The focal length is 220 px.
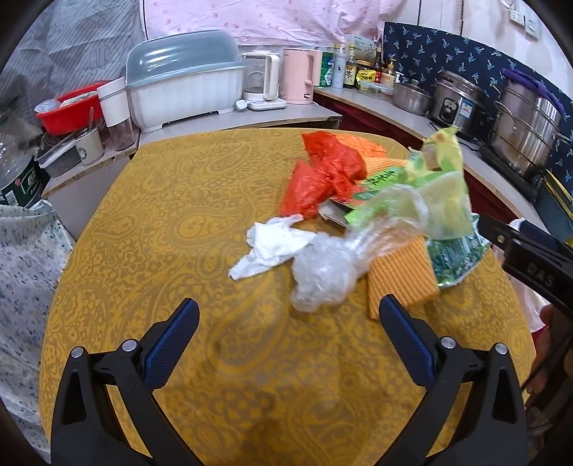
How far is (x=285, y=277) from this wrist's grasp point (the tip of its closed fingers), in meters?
0.087

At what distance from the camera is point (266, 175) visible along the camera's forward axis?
0.337 m

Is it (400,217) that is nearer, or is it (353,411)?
(353,411)

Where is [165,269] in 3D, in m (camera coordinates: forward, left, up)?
(0.212, 0.132, -0.040)

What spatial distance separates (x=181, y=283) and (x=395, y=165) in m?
0.360

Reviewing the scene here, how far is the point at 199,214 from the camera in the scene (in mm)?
272

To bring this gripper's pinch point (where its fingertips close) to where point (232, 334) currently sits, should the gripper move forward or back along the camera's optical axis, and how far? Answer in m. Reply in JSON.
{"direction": "forward", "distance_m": 0.042}

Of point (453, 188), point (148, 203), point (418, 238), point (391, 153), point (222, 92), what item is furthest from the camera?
point (222, 92)

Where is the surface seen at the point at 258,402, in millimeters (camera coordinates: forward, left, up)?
(134, 22, -133)

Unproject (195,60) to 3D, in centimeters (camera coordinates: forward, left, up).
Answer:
(47.4, 27.9, 52.5)

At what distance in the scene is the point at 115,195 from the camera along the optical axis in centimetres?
29.4

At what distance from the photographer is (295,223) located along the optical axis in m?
0.264

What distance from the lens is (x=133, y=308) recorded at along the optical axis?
6.85 inches

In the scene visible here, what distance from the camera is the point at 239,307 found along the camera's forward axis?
19.2cm

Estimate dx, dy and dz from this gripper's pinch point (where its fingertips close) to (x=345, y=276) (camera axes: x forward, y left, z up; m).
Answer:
(0.045, -0.048, -0.002)

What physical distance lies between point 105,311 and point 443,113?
3.602 ft

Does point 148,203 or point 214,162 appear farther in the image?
point 214,162

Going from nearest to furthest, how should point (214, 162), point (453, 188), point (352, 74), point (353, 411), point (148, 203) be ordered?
point (353, 411) → point (453, 188) → point (148, 203) → point (214, 162) → point (352, 74)

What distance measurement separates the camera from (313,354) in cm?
16.5

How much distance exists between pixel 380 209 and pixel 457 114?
2.736 ft

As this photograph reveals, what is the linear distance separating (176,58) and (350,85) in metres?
0.842

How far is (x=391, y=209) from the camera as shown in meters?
0.184

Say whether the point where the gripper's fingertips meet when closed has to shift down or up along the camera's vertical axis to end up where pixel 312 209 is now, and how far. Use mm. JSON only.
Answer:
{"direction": "up", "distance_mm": 62}

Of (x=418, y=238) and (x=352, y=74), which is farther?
(x=352, y=74)

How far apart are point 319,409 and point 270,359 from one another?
6.0 cm

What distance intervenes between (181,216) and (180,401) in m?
0.221

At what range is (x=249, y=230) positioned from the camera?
0.824 ft
